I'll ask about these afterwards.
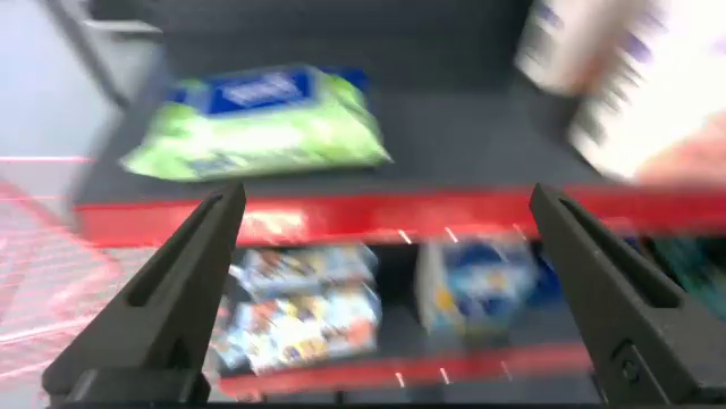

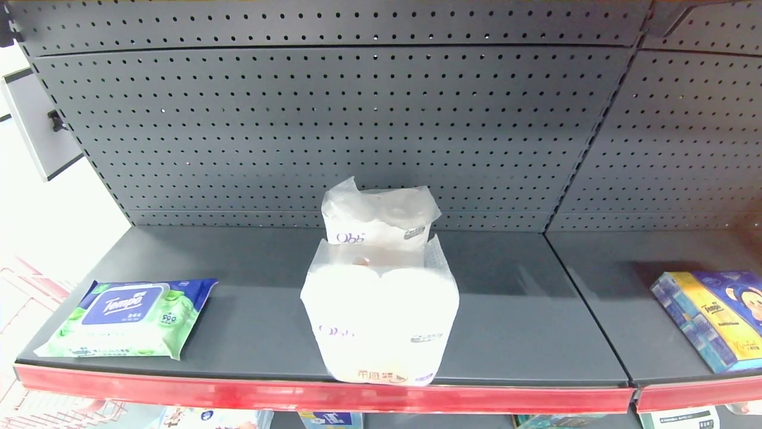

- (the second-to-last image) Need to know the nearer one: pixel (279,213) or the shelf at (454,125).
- Pixel (279,213).
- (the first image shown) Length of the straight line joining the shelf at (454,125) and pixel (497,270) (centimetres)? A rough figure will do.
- 25 cm.
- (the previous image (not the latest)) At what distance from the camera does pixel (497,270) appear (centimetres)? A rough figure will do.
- 54 cm.
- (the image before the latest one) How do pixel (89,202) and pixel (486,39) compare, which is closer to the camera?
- Pixel (89,202).
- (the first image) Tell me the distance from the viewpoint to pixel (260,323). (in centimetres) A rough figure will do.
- 56 cm.
